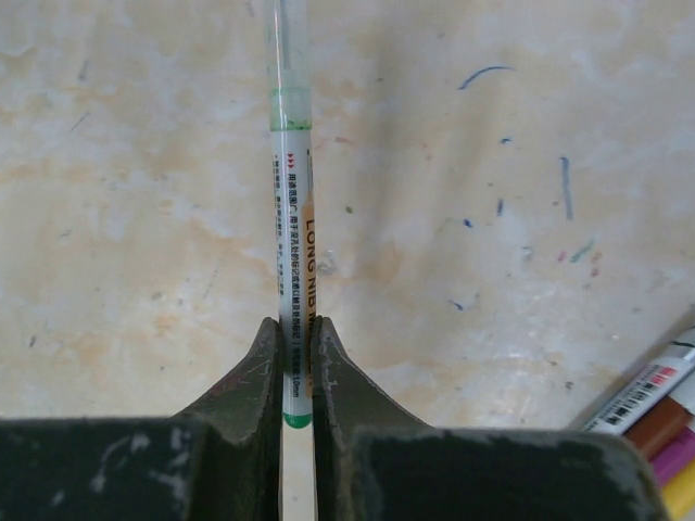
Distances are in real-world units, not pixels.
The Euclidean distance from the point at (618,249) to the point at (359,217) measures 10.1 centimeters.
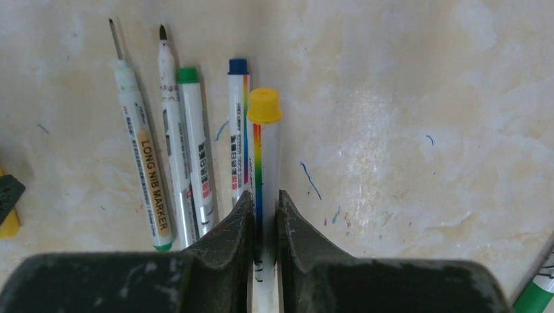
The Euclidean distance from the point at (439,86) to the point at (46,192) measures 22.9 centimeters.
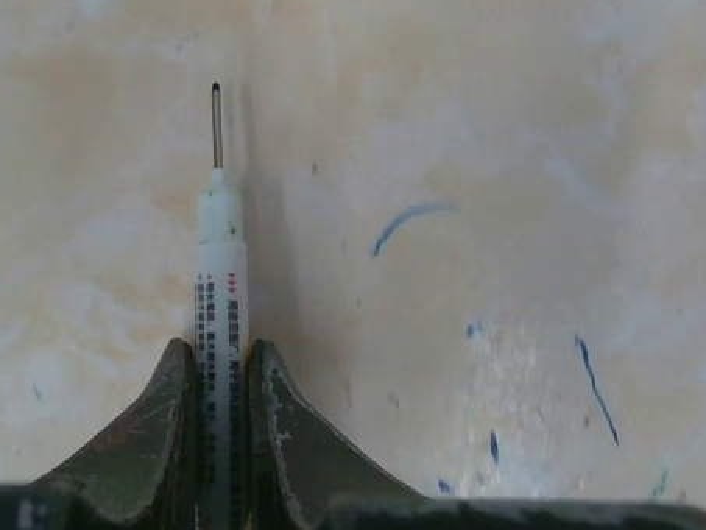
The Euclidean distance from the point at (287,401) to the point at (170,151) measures 7.1 centimeters.
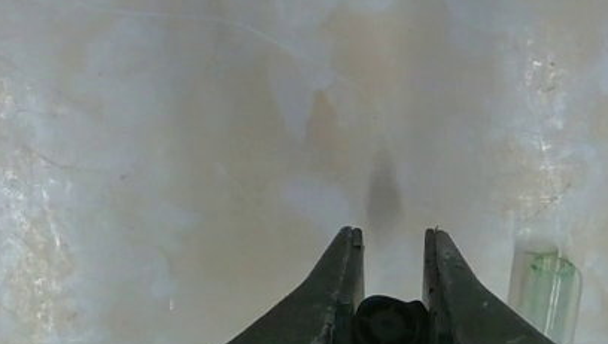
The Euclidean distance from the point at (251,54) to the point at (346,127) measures 2.9 centimeters.
